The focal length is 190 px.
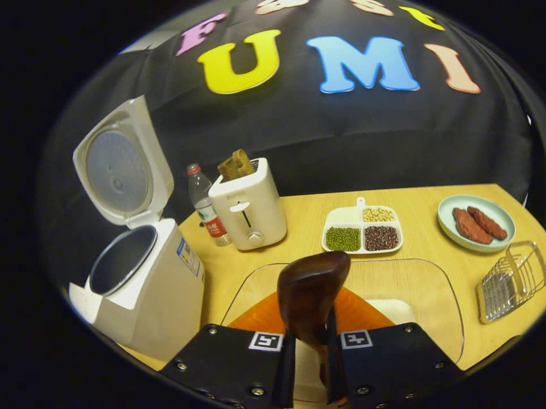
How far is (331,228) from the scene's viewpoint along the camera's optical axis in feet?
1.15

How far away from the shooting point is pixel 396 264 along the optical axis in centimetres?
22.5

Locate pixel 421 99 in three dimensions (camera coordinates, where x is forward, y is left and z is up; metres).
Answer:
(0.337, -0.442, 0.398)

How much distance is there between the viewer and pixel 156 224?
0.878 ft

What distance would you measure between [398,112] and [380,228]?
1.396 feet

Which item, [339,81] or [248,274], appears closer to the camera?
[248,274]

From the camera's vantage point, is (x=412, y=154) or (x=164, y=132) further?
(x=164, y=132)

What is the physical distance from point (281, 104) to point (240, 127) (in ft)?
0.51

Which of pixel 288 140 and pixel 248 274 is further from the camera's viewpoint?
pixel 288 140

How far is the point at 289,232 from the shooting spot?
0.40 meters

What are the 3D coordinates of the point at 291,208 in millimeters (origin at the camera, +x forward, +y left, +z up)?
(493, -50, -13)

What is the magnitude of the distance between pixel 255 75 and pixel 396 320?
733mm

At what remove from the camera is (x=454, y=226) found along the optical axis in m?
0.23

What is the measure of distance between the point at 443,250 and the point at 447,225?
0.06 m

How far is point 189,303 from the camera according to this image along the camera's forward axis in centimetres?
19.8

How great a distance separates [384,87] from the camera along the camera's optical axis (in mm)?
371

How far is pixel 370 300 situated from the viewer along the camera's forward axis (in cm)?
17.7

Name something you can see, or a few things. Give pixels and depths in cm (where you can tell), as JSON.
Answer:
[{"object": "clear container", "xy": [433, 295]}, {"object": "dark wooden spoon", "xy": [311, 290], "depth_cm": 6.4}, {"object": "open rice cooker", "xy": [143, 284]}, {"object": "wire rack", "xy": [513, 278]}, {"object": "water bottle", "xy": [203, 204]}, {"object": "white toaster", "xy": [248, 207], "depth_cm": 30.5}]
